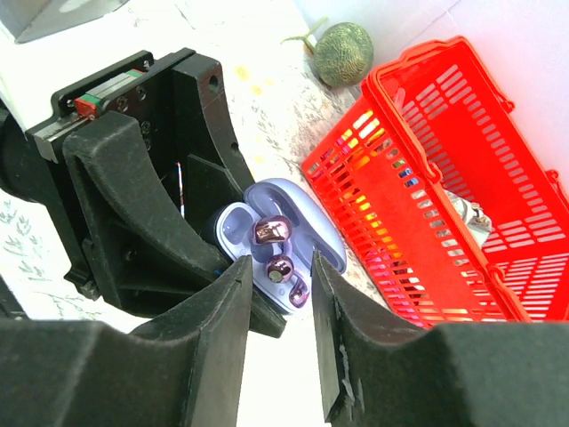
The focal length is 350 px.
nearer the camera, pixel <499, 140> or pixel <295, 310>	pixel <295, 310>
pixel <125, 213> ↔ pixel <172, 134> distance (centimetres)	5.5
extra depth of pixel <109, 269> over pixel <176, 372> (centimetres)	8.9
